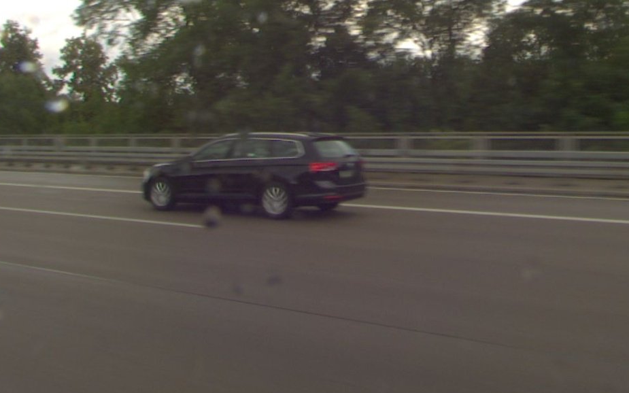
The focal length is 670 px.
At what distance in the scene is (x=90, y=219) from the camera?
11545mm

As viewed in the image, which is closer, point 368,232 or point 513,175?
point 368,232

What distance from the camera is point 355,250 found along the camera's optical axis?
8353 mm

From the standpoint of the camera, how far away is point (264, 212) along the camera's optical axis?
12420 mm

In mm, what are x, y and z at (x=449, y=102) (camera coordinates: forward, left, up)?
(27666, -5710, 3804)

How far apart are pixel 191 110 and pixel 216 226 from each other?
2671cm

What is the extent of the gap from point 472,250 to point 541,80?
84.8ft

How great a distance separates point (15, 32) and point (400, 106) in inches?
2043

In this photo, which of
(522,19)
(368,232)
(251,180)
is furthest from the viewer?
(522,19)

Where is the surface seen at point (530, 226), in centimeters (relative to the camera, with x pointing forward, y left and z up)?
(1024, -333, -44)

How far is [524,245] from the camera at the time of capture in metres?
8.67

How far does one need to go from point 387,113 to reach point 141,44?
18122 mm

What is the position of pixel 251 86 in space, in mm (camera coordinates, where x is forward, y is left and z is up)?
(26891, 2546, 4288)

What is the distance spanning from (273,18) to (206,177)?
13121mm

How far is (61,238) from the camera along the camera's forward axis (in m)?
9.41

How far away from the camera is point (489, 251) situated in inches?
325

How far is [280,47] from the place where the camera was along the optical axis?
26708mm

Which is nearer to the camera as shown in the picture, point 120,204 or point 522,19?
point 120,204

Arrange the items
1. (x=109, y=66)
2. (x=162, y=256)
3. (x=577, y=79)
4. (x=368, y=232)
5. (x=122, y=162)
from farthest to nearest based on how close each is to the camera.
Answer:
(x=109, y=66) → (x=577, y=79) → (x=122, y=162) → (x=368, y=232) → (x=162, y=256)

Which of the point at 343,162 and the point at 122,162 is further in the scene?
the point at 122,162

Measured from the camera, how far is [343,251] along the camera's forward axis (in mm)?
8377

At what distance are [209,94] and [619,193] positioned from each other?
73.6 ft

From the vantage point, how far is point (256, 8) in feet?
79.3
